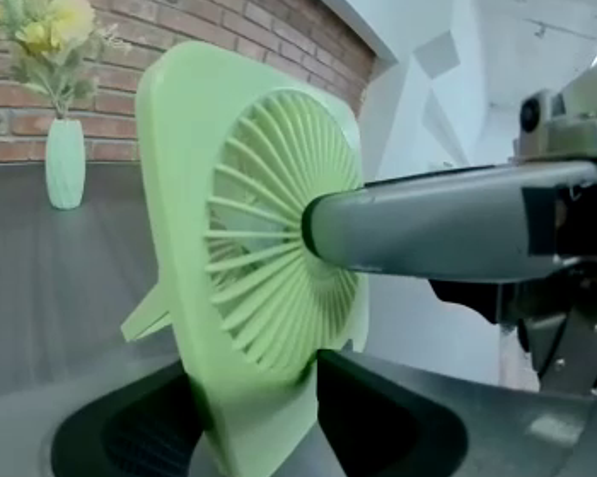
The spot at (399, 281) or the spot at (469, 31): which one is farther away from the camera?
spot at (469, 31)

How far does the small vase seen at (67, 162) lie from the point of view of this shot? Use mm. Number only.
255

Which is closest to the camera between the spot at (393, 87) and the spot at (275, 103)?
spot at (275, 103)

